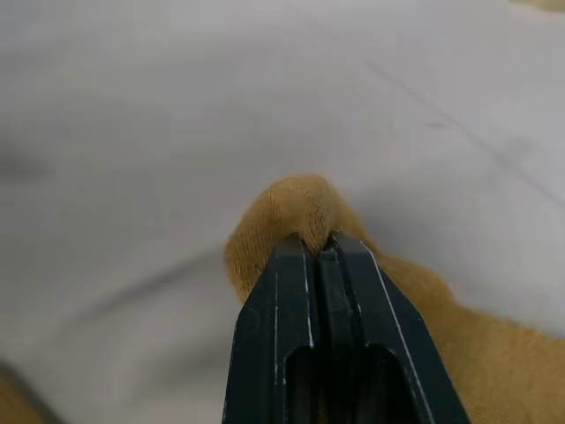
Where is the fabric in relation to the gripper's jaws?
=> Between the jaws' tips
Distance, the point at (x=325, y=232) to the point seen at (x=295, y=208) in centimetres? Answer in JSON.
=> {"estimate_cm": 1.3}
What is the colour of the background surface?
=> The background surface is whitish grey.
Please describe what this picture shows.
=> A dark gripper is holding a piece of mustard-brown fabric above a pale, blurred surface.
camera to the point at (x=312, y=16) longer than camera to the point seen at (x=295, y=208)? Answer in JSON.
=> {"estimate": true}
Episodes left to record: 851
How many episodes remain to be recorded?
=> There are 851 episodes left to record.
